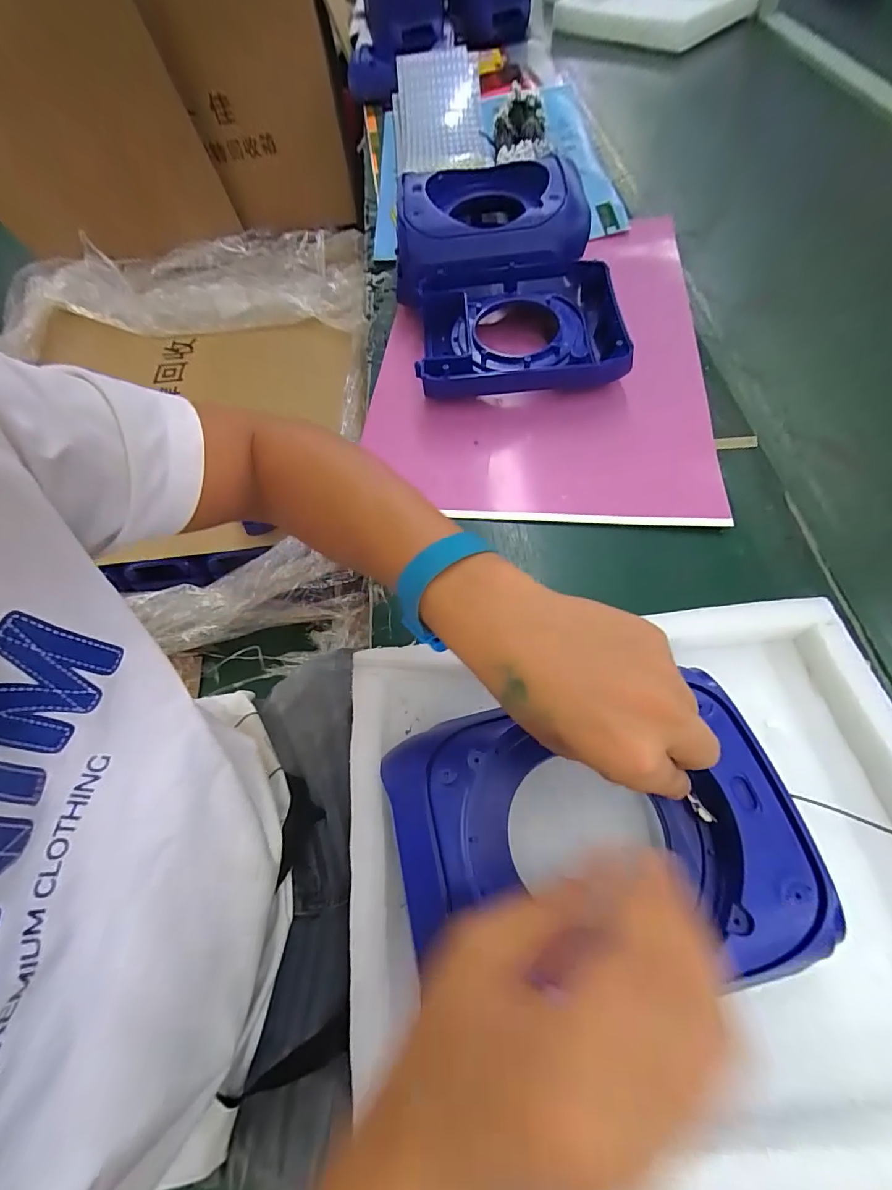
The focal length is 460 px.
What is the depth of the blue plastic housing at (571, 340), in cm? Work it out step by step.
Edge pixels: (415, 365), (622, 317)
True span ≈ 24.1 cm
Span in the image = √((622 − 415)² + (365 − 317)²) = 212 px
Distance = focal length × true span ÷ span in the image = 460 × 24.1 ÷ 212 = 52.3 cm
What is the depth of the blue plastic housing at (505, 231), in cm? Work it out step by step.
Edge pixels: (397, 242), (591, 216)
True span ≈ 24.0 cm
Span in the image = √((591 − 397)² + (242 − 216)²) = 196 px
Distance = focal length × true span ÷ span in the image = 460 × 24.0 ÷ 196 = 56.3 cm
